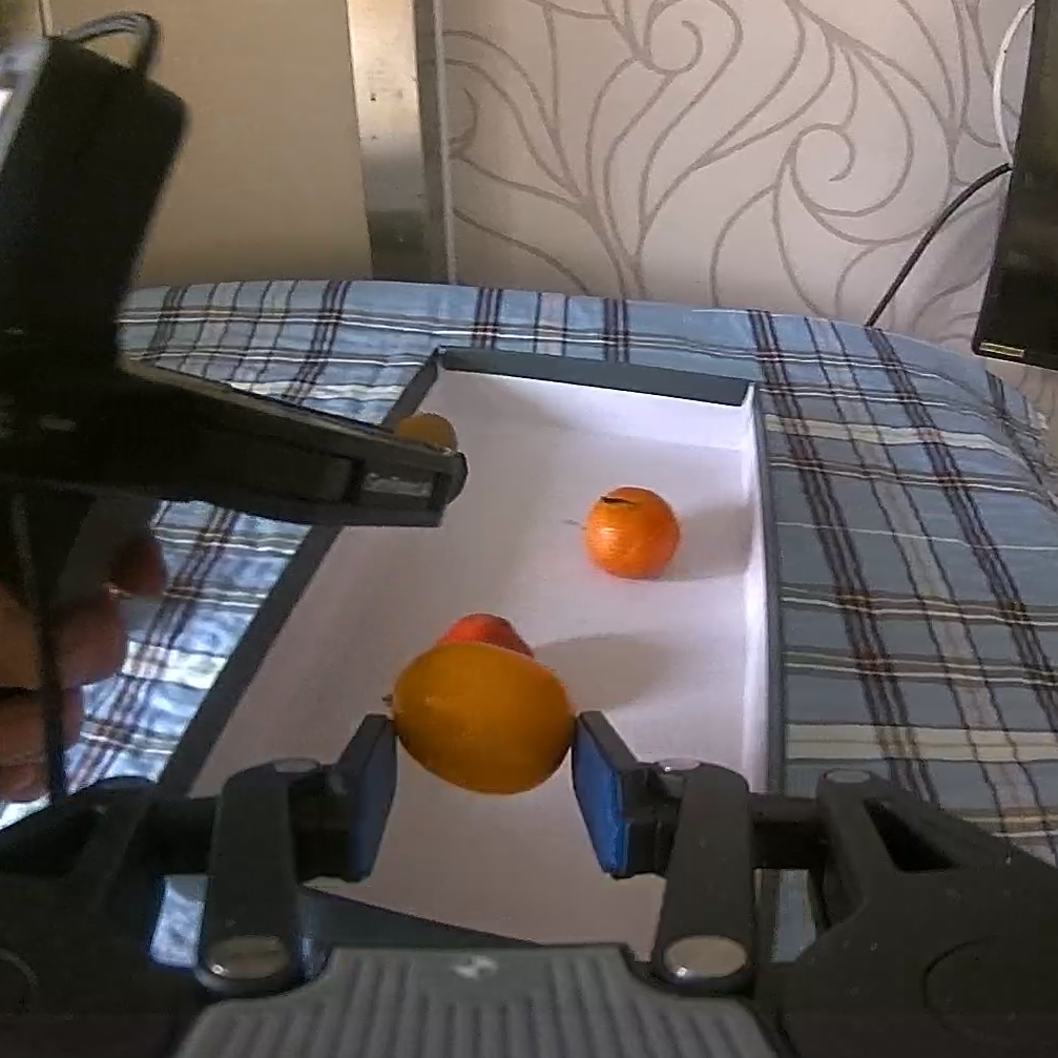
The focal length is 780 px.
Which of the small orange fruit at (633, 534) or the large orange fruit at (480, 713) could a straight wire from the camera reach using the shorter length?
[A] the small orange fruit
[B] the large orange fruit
[B]
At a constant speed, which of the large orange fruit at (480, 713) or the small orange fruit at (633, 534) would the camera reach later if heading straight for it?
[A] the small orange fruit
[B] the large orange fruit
[A]
